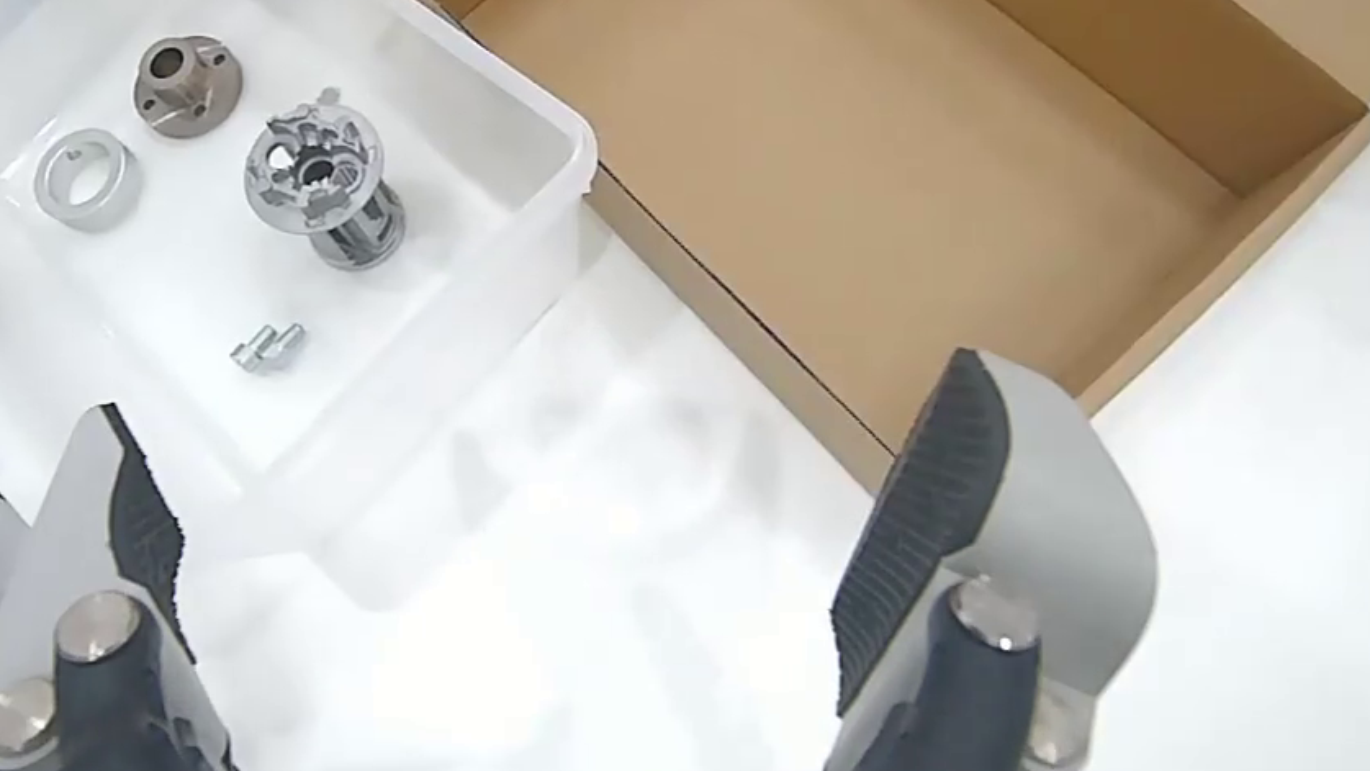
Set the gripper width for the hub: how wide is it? 5.1 cm
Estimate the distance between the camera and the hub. 38.3 cm
